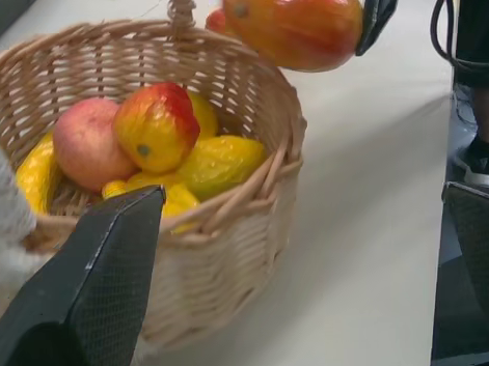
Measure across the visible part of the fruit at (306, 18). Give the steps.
Actual size ≈ 7.1 cm
Opposite edges: (226, 18), (361, 18)
Size in pixels = 361 − 226 = 135 px
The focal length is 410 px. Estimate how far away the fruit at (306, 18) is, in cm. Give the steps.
Distance from the camera = focal length × actual size / size in pixels = 410 × 7.1 / 135 = 21.6 cm
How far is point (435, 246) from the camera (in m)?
0.291
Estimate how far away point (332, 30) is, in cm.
20.8
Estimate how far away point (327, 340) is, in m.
0.235
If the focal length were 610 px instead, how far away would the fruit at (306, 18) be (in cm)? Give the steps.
Distance from the camera = focal length × actual size / size in pixels = 610 × 7.1 / 135 = 32.1 cm
